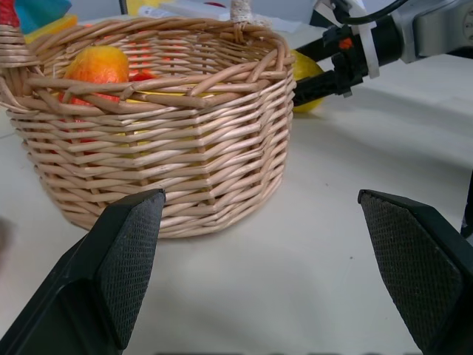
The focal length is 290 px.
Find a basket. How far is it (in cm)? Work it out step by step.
Pixel: (185, 170)
Edge pixels: (14, 127), (290, 127)
Apparent size = 290 - 14 = 276 px
Physical size ≈ 16.7 cm
Distance from the camera = focal length × physical size / apparent size = 290 × 16.7 / 276 = 17.5 cm
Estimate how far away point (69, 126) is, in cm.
14.2
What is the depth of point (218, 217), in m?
0.185
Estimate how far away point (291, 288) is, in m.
0.174
